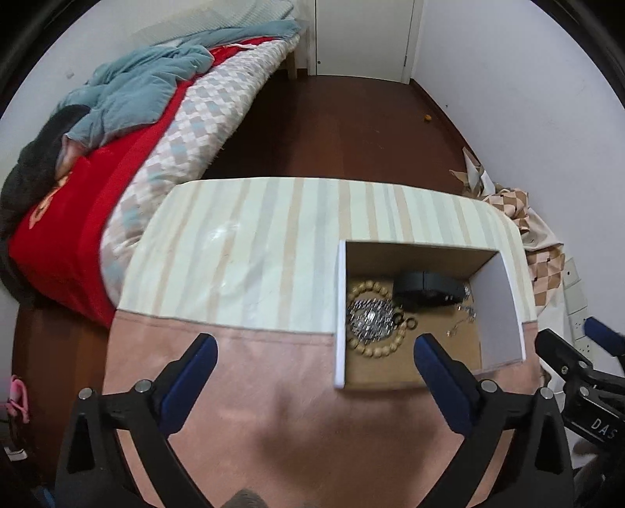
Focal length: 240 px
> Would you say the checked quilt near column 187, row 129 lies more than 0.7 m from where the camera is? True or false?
False.
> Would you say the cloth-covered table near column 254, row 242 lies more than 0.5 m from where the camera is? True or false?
False.
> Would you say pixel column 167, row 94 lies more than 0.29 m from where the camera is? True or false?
True.
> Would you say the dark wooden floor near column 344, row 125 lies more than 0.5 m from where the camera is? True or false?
True.
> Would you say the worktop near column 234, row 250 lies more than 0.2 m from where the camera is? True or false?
True.
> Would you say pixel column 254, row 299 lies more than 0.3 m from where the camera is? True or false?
False.
